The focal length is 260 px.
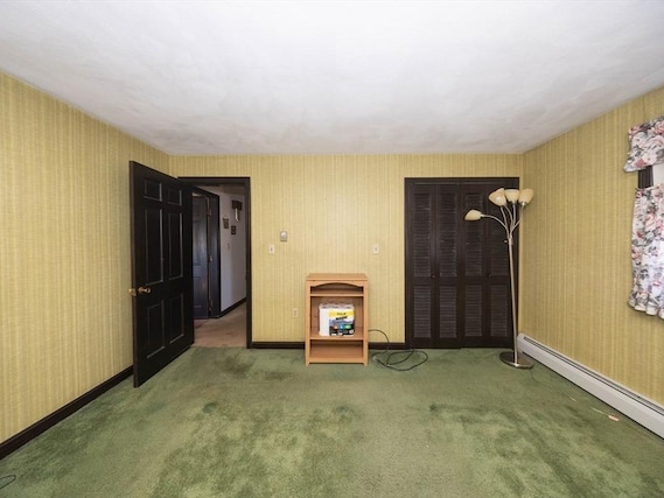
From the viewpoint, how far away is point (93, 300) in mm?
2284

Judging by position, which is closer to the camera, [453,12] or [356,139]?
[453,12]

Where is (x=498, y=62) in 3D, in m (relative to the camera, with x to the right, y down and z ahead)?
(1.00, -1.11, 1.52)

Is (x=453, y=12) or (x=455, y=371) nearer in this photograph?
(x=453, y=12)

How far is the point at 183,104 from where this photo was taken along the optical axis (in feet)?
6.67

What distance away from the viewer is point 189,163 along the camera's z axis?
10.8 feet

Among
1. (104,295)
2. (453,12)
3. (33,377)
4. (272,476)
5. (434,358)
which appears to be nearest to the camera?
(453,12)

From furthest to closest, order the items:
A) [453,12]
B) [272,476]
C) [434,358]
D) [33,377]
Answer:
1. [434,358]
2. [33,377]
3. [272,476]
4. [453,12]

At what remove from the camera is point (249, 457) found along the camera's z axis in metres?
1.64

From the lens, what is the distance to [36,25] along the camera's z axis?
51.1 inches

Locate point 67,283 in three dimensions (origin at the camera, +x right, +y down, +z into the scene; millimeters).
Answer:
(-2073, 275, 2071)

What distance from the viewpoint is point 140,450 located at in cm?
171

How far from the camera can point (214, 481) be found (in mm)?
1483

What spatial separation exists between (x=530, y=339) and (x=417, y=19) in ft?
11.1

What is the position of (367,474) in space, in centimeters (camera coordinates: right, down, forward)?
(21, 133, 152)

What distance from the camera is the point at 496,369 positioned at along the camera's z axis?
8.83ft

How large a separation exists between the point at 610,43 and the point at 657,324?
191 centimetres

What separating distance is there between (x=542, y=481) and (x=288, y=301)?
2612 mm

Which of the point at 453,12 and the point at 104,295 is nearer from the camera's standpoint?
the point at 453,12

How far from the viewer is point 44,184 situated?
1.92 metres

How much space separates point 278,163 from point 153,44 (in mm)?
1856

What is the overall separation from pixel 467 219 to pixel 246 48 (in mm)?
2702

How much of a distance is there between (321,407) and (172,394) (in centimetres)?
134
